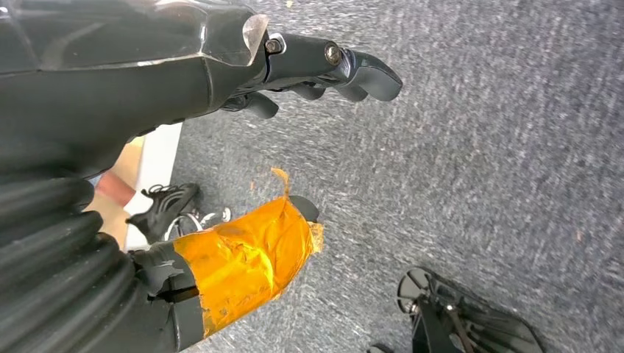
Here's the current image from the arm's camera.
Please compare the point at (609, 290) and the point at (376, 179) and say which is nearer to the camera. The point at (609, 290).
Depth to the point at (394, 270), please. About 22.3 in.
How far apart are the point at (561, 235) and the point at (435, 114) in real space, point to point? About 9.5 in.
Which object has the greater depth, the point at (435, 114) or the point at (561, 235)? The point at (435, 114).
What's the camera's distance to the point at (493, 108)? About 18.1 in.
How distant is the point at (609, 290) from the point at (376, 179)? About 13.6 in.
